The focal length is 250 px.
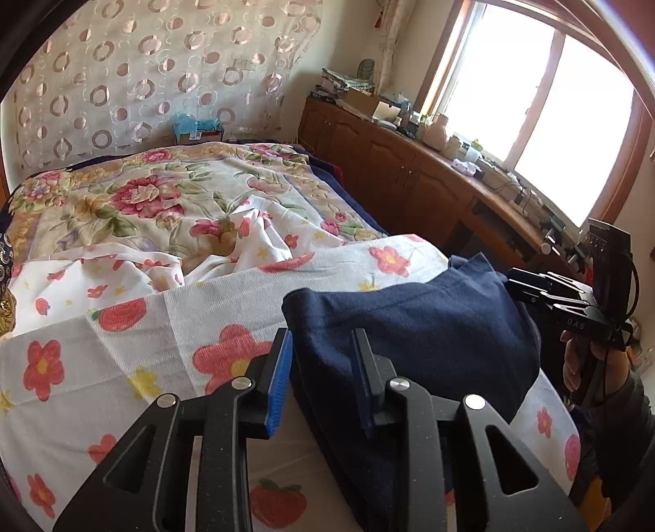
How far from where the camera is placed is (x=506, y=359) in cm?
16.2

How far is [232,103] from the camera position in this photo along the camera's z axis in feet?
4.444

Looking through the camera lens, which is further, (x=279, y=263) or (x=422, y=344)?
(x=279, y=263)

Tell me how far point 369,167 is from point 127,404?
1540 millimetres

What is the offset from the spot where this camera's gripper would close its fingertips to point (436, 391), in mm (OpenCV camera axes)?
(80, 46, 19)

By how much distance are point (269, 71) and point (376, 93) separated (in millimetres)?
774

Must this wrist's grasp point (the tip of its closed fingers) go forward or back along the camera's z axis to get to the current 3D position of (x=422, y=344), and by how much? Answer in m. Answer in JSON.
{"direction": "forward", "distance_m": 0.040}

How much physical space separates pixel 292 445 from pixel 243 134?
6.193 ft

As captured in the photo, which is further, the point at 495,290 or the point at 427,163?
the point at 427,163

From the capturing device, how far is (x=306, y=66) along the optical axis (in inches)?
54.98

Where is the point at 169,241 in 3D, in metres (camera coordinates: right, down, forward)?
(-0.369, -0.082, 0.535)

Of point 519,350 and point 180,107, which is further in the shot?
point 180,107

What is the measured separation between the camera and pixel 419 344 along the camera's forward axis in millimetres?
170

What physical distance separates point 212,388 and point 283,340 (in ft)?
0.261

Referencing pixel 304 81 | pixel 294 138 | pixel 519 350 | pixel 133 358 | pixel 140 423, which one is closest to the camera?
pixel 140 423

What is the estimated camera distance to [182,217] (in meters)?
0.610

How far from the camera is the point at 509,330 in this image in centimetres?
18.0

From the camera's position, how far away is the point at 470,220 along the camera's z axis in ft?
3.334

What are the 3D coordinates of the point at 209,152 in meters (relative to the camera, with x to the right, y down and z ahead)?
(-0.482, -0.532, 0.926)

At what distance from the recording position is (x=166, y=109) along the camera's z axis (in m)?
1.135

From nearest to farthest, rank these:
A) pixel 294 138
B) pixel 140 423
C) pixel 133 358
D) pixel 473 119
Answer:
1. pixel 140 423
2. pixel 133 358
3. pixel 473 119
4. pixel 294 138

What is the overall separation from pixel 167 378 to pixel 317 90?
6.811 ft

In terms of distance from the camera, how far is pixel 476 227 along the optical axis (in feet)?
3.288

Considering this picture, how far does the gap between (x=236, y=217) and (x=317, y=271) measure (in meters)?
0.458

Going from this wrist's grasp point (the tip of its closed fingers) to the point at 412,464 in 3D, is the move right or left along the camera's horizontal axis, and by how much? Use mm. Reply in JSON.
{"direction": "right", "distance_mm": 22}

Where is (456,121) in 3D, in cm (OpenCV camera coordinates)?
(89.0, -101.5, 126.7)

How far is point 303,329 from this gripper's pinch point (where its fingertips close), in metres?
0.022
